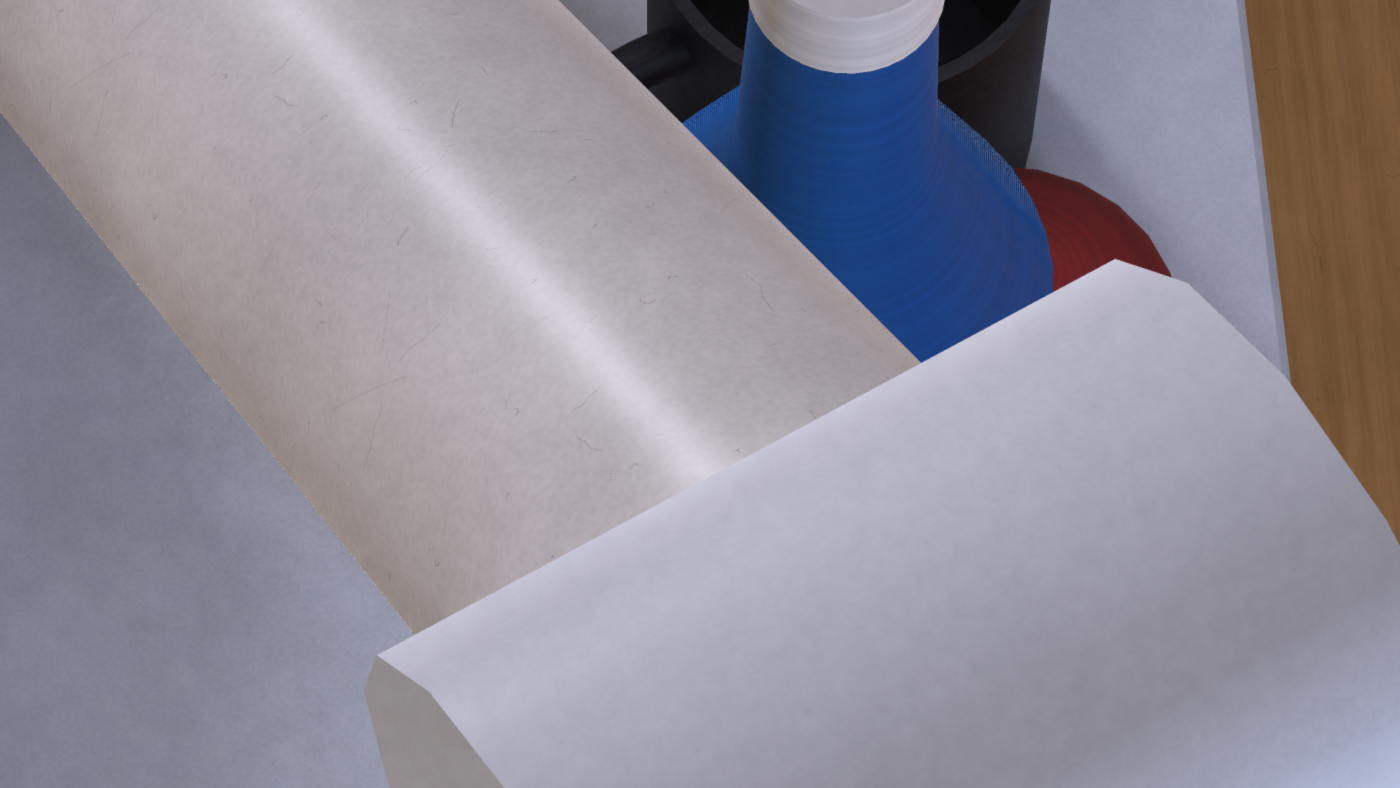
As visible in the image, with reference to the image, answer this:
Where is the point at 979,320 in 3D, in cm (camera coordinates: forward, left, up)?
(92.8, -4.5, 1.2)

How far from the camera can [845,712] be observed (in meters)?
0.502

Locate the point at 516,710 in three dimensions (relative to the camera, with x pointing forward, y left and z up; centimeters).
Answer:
(50.6, 1.6, -2.8)

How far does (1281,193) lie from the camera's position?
73.48 inches

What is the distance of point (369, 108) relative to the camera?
0.601 metres

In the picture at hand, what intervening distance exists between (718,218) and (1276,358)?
58.7cm

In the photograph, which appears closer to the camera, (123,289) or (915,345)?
(915,345)

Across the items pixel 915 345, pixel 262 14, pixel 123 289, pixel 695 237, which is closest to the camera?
pixel 695 237

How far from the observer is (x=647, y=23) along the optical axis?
1.140m

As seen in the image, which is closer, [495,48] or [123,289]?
[495,48]

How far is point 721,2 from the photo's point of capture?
3.885 ft

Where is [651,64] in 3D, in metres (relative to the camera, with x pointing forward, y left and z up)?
(1.102, 0.009, 0.063)

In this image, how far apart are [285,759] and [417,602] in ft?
1.793

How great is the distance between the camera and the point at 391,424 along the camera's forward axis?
0.574 m

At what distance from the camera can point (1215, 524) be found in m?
0.510

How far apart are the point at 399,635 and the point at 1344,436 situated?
751 mm

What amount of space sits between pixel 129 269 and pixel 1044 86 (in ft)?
1.843

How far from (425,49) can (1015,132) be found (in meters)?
0.543

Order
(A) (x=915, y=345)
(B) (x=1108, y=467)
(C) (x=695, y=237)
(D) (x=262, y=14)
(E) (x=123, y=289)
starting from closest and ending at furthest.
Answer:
(B) (x=1108, y=467), (C) (x=695, y=237), (D) (x=262, y=14), (A) (x=915, y=345), (E) (x=123, y=289)

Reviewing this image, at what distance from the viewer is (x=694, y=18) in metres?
1.096

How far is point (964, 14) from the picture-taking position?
3.883 feet

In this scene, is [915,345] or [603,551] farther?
[915,345]

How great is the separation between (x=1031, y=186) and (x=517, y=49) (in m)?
0.502
